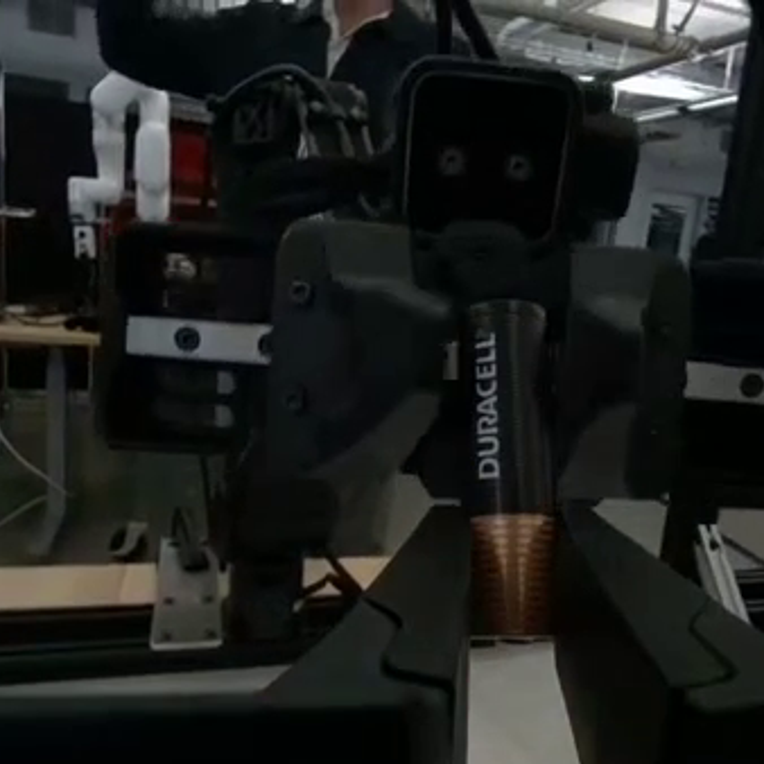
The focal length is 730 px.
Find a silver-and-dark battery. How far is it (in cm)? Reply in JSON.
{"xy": [502, 346], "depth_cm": 10.8}
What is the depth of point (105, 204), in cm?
228.7
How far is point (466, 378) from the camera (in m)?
0.109
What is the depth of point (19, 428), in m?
3.026
